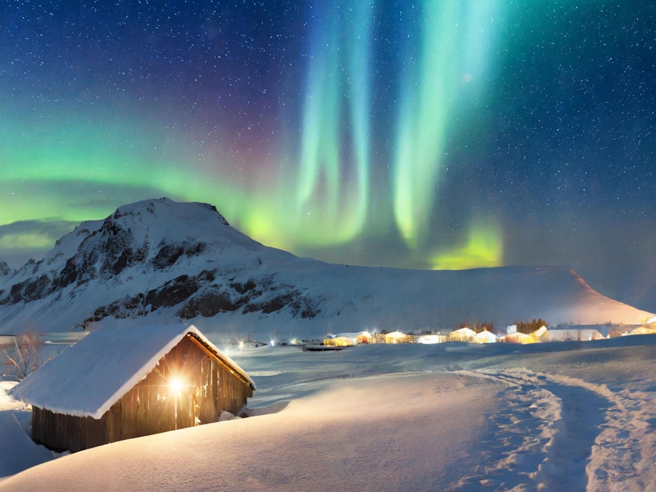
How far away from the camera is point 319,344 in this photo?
7425 cm

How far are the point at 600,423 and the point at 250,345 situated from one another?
6923cm

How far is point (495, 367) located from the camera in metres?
26.6

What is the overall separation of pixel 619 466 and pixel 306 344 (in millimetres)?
64523

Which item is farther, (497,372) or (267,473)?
(497,372)

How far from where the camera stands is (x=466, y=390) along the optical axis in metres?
17.1

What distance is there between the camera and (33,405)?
17094 millimetres

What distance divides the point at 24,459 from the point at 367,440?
11.6m

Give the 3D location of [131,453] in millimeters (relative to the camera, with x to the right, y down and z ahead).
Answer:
(-3977, 4202, 10836)

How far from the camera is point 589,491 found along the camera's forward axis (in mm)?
7398

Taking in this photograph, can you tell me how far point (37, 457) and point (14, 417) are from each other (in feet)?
9.81

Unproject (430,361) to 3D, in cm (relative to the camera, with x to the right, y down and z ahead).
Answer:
(731, 825, 3838)

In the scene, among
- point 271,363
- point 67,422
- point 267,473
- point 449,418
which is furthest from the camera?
point 271,363

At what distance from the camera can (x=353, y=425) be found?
39.6 ft

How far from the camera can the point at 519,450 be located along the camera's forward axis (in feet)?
30.3

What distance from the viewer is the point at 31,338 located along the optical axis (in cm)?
5819

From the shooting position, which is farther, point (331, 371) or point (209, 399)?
point (331, 371)

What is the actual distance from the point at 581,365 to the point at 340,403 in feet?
32.3

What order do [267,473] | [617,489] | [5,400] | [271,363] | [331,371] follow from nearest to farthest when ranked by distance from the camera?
[617,489], [267,473], [5,400], [331,371], [271,363]

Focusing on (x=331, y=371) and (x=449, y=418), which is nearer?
(x=449, y=418)

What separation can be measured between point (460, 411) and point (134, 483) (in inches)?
296

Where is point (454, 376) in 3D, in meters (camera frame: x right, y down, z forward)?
(5.41, 5.55, 22.81)

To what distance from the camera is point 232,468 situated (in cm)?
932
